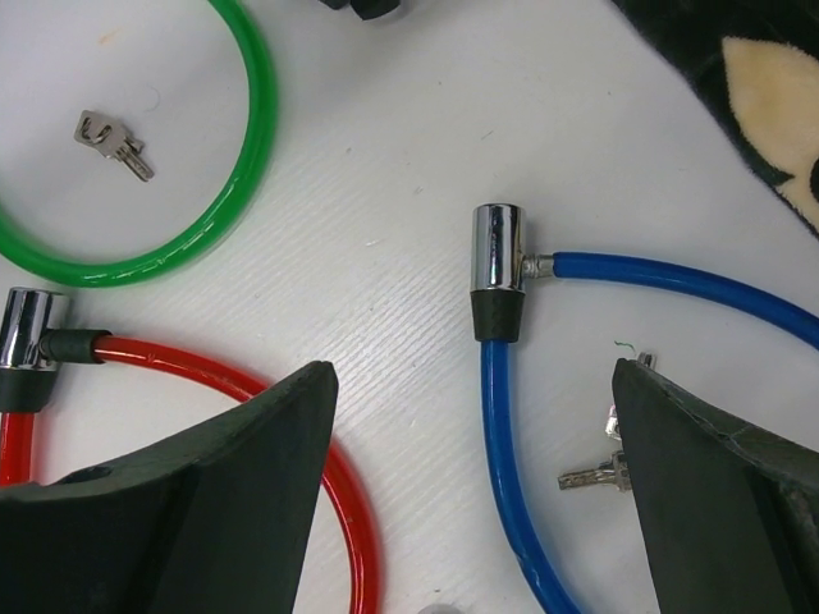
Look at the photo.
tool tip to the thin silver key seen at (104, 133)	272 mm
